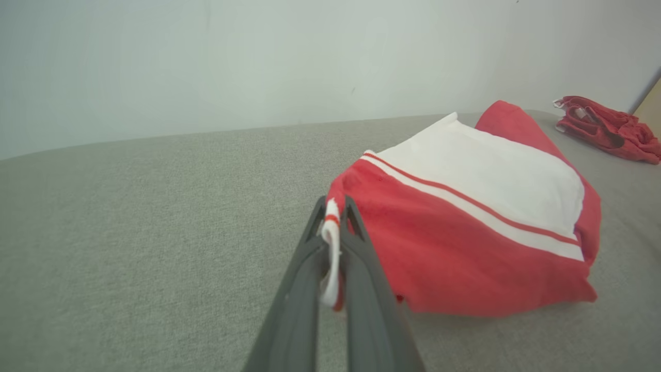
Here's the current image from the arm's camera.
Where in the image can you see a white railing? Not in view.
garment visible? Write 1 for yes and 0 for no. 1
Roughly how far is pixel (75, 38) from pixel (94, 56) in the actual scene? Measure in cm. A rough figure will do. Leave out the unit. 3
